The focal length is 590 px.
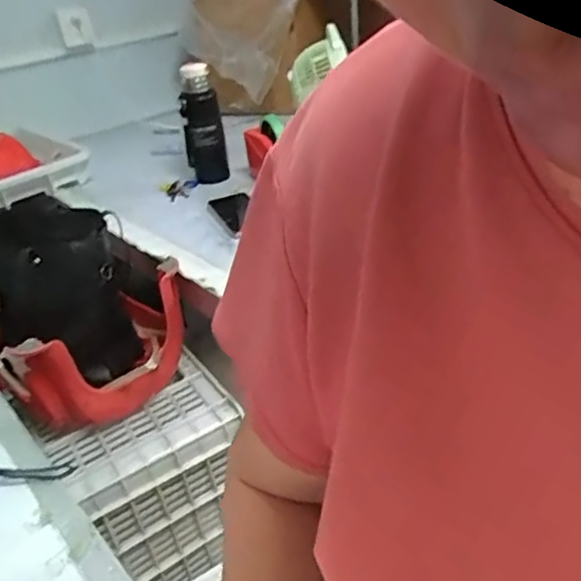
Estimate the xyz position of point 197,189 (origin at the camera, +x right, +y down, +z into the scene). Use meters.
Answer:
(-0.185, -0.203, 1.178)

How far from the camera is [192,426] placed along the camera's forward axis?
0.835 meters

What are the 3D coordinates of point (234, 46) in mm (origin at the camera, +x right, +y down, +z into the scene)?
(-138, -602, 1456)

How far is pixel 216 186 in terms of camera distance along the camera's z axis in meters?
1.223

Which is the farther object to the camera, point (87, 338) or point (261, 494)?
point (87, 338)

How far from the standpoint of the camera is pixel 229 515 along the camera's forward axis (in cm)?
36.4

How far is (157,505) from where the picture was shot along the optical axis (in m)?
0.822

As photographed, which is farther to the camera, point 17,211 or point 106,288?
point 17,211

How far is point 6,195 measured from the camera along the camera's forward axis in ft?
3.986

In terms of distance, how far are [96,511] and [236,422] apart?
215mm

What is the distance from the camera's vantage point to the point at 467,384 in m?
0.177

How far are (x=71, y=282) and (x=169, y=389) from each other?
0.747 feet

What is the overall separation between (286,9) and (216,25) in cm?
18.5

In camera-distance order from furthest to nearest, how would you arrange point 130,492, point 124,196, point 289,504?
point 124,196, point 130,492, point 289,504

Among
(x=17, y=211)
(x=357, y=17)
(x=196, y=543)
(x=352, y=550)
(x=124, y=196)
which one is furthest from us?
(x=357, y=17)

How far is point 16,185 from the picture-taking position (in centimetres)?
124.3

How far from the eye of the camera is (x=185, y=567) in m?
0.895

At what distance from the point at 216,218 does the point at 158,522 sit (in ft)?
1.664

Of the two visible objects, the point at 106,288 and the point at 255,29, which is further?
the point at 255,29

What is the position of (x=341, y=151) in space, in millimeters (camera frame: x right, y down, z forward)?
(19, -51, 215)

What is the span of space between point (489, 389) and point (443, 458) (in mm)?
26

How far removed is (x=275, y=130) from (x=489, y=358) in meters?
0.967

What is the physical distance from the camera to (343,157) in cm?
21.3
